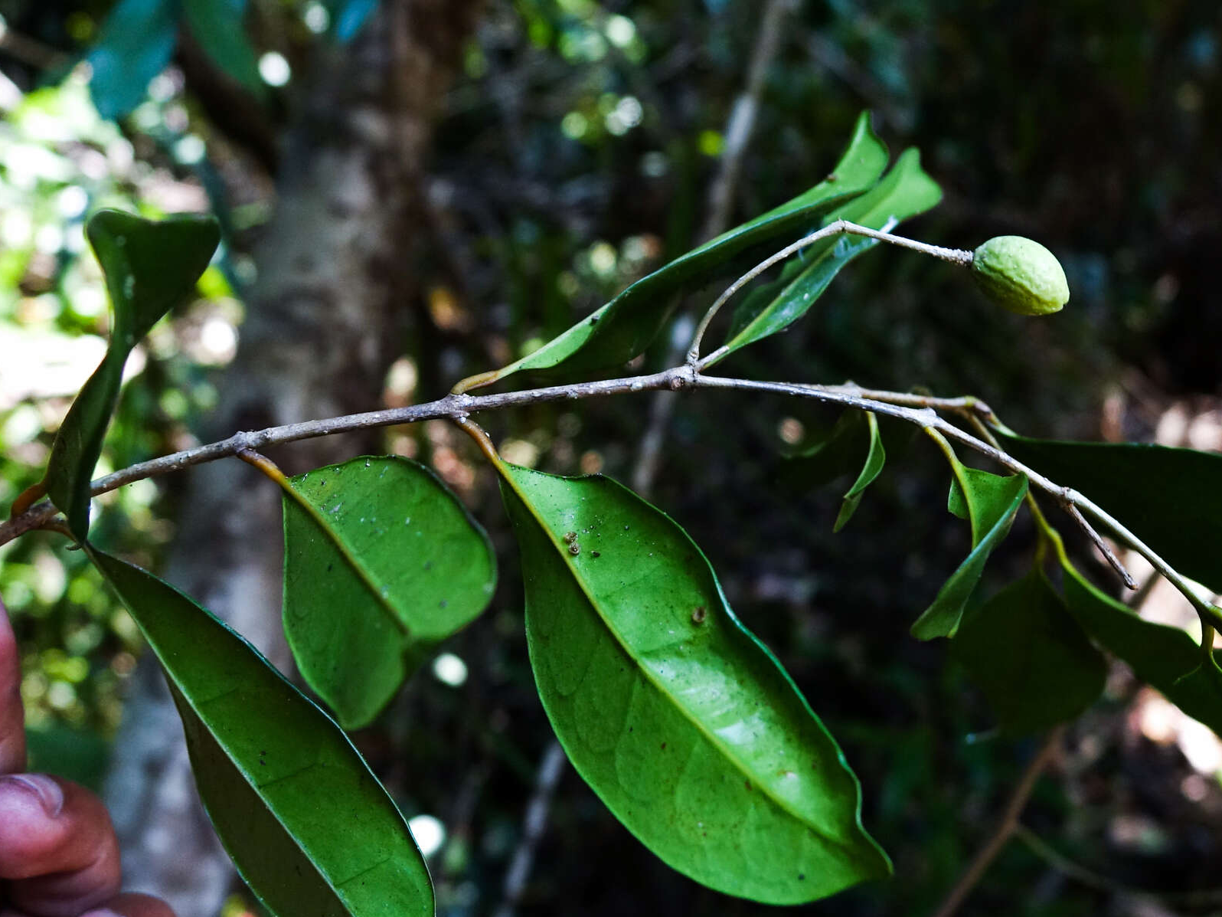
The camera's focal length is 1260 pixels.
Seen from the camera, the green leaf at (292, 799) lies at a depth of 0.166 m.
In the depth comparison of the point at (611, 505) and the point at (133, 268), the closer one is the point at (133, 268).
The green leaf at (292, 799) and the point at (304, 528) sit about 0.036 m from each other.
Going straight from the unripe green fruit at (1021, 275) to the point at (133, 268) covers 0.104 m.
